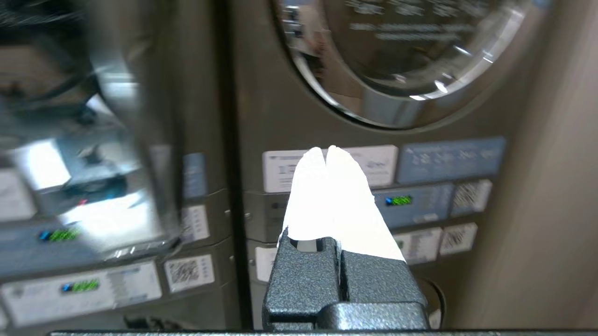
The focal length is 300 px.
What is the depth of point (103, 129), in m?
0.535
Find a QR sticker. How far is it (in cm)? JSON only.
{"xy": [189, 271], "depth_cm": 71.7}
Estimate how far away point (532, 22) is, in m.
0.640
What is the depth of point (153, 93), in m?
0.540
